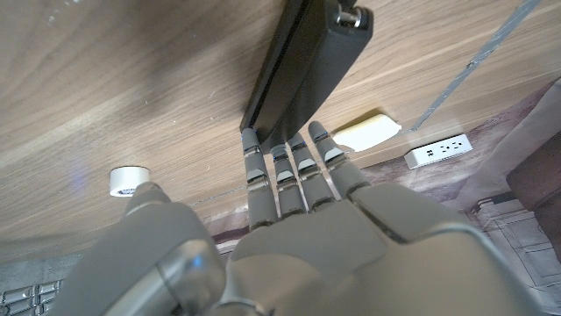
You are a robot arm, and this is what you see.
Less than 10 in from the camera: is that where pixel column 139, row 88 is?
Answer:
Yes.
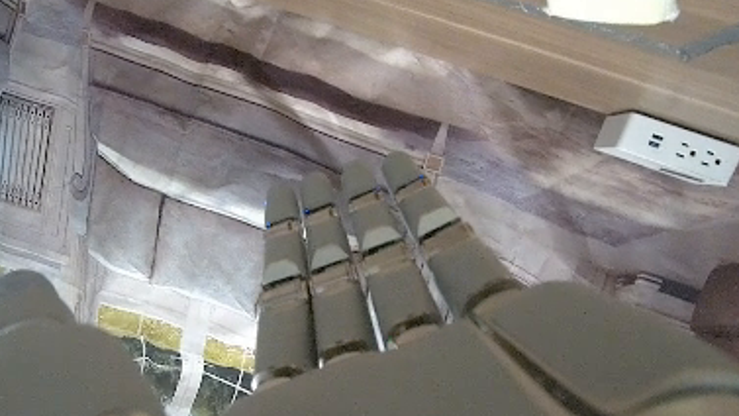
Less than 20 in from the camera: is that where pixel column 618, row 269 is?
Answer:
No.
